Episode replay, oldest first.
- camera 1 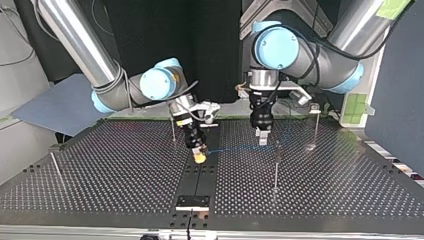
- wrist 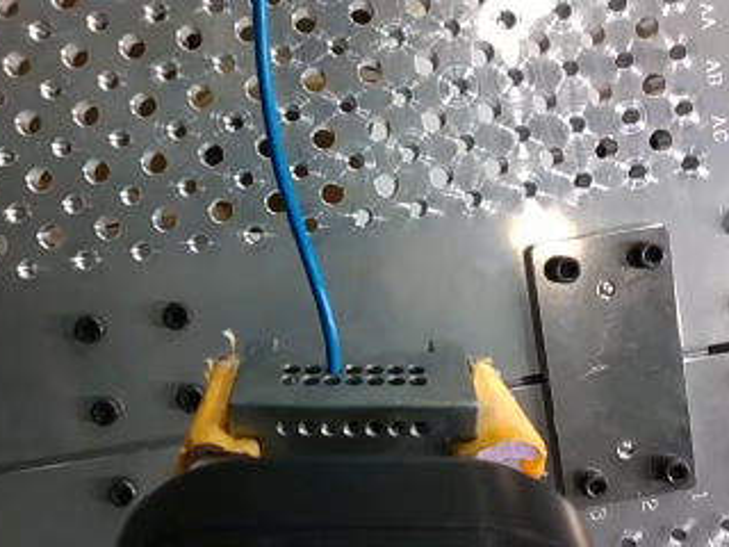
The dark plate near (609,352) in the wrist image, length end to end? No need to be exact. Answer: About 100 mm.
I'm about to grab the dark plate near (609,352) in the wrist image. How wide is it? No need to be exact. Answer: Looks like 53 mm.
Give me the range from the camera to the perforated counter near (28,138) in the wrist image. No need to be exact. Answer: It's roughly 239 mm from the lens.
